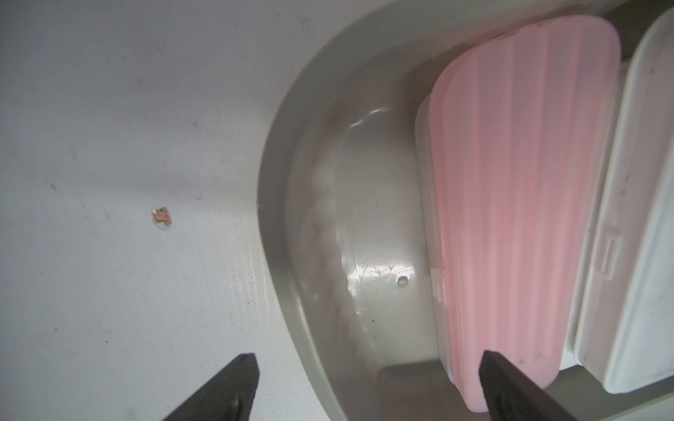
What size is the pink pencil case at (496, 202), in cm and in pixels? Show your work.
Actual span ≈ 20.7 cm
Edges: (460, 392), (531, 24)
Apparent span = √((531 - 460)² + (392 - 24)²) = 375 px
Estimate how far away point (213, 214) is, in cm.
13.6
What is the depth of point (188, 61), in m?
0.111
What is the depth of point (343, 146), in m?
0.132
